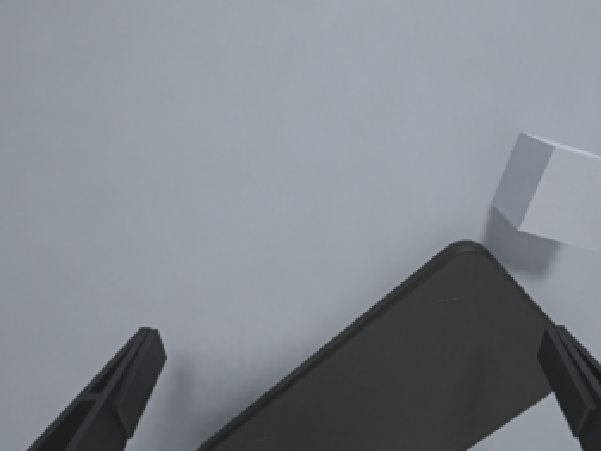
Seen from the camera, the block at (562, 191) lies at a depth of 120mm.
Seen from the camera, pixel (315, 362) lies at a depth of 171mm.
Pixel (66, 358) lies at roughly 190mm from the camera.
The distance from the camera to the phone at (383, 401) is 174mm.
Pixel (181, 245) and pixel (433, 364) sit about 104mm from each other.
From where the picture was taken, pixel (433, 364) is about 165mm away.
